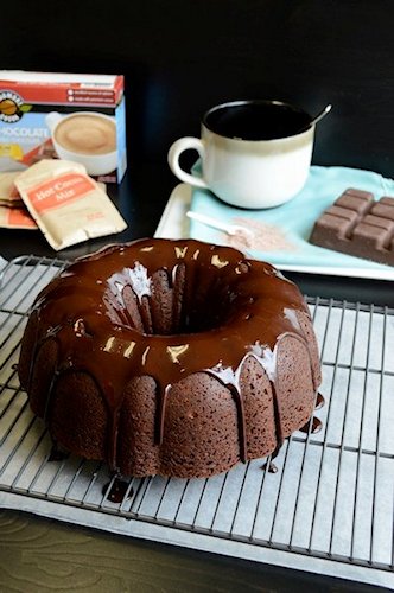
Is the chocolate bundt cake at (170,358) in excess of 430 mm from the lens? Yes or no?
yes
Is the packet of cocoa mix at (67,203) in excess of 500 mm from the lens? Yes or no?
yes
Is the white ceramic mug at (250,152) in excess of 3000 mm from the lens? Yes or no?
no
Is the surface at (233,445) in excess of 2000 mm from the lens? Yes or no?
no
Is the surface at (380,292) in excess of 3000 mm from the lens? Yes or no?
no
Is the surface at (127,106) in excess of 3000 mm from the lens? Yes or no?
no
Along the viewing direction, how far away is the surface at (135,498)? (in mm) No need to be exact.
985 mm
